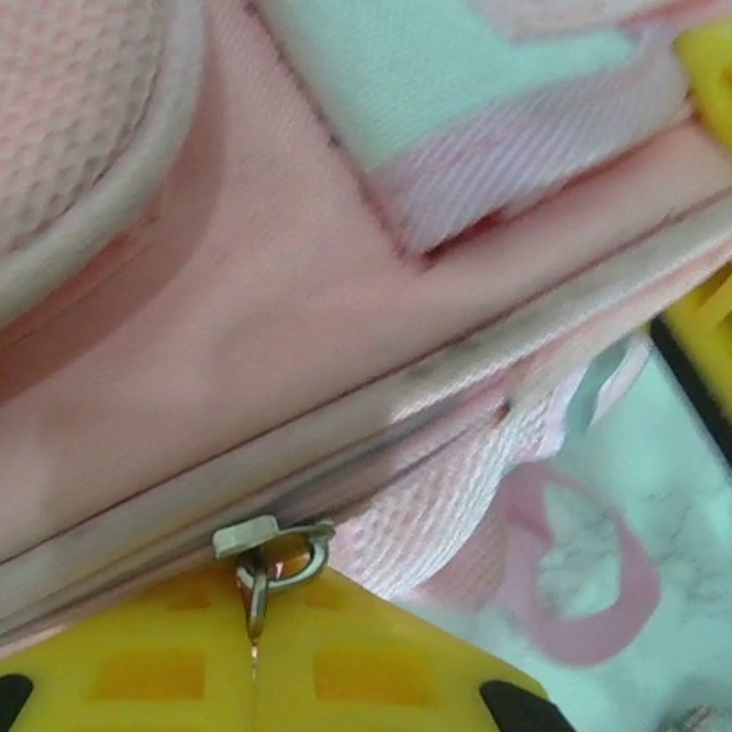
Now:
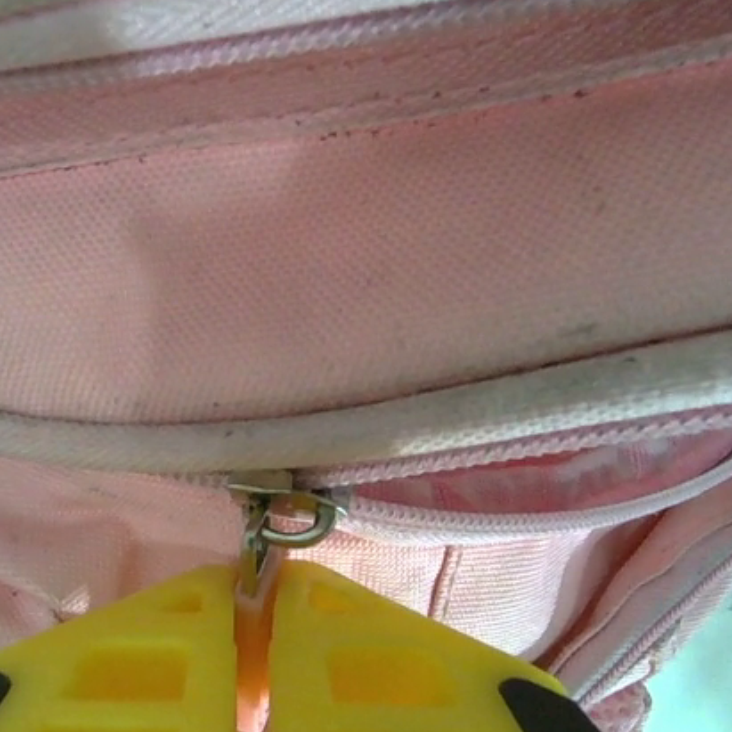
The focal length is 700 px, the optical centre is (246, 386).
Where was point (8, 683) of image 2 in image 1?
on the gripper
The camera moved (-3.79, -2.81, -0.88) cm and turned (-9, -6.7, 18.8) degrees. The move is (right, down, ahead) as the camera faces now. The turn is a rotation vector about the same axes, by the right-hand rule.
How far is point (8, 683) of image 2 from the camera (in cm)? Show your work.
Same point in image 1: it moves with the camera, so can't triangulate
Depth ≈ 6.3 cm
